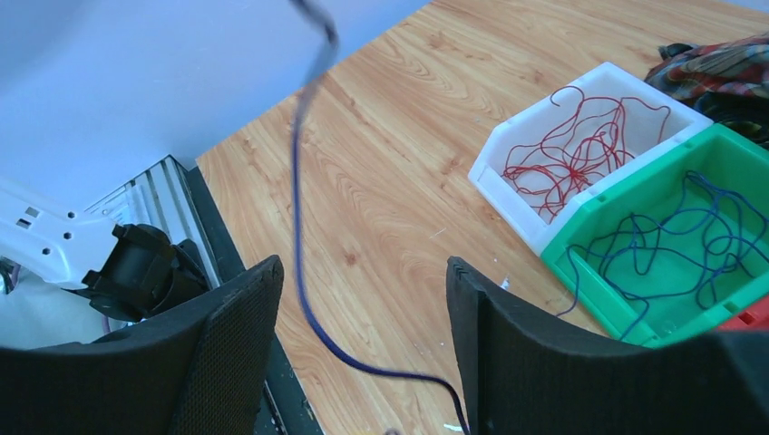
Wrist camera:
Query: Which of the image's two halves, left or right, should you print if you want the part of the white bin near (607, 82) in the print?
Result: right
Query: If this picture were projected onto a translucent screen, which side would the white bin near (607, 82) be on for someone watching from behind it: right or left?
Result: left
Query: Swinging the camera left or right would put the green plastic bin near (719, 154) closer to the centre of view. Which is it?
Result: right
